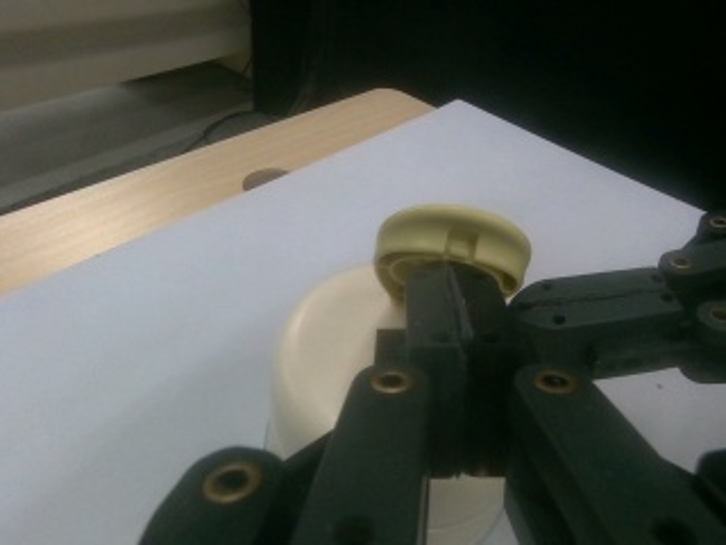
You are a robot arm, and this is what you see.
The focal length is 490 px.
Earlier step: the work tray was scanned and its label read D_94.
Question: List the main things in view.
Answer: Black gripper, pale yellow round piece, cream rounded object, white sheet, wooden table

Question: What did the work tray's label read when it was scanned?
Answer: D_94

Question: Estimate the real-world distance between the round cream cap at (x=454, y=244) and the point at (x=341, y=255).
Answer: About 24.5cm.

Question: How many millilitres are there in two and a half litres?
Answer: 2,500 millilitres

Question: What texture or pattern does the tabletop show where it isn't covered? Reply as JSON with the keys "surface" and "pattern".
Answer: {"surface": "tabletop", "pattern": "light wood grain"}

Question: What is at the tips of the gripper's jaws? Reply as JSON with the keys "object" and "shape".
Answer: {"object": "pale yellow cap-like piece", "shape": "round"}

